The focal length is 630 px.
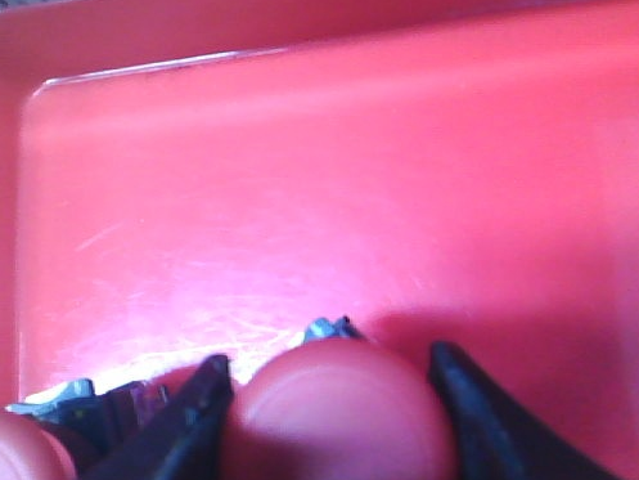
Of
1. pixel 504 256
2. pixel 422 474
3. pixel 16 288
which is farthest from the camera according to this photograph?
pixel 16 288

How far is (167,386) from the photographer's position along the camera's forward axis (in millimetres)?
194

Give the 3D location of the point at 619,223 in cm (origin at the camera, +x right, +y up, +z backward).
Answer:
(8.7, 0.5, -18.4)

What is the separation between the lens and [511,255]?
0.187m

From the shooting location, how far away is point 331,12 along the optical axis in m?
0.196

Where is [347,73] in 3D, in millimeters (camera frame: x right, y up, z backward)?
(9, 54, -204)

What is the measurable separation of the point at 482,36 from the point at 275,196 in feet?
0.272

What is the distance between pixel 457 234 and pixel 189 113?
96 mm

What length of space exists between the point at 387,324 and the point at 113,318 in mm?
86

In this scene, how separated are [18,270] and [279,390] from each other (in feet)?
0.492

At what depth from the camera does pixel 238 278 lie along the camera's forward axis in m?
0.198

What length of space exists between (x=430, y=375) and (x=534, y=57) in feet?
0.415

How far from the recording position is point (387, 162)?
0.648 feet

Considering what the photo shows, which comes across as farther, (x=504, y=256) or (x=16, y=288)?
(x=16, y=288)

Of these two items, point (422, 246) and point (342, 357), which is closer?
point (342, 357)

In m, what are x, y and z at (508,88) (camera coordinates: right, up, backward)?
(0.059, 0.047, -0.196)

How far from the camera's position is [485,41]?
0.654ft

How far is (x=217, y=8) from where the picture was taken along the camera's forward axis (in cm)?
19.1

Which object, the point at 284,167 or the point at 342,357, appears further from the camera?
the point at 284,167

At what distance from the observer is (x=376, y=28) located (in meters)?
0.204

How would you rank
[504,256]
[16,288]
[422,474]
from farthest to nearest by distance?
[16,288], [504,256], [422,474]

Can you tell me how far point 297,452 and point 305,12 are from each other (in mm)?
145

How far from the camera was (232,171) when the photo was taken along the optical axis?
0.204 meters
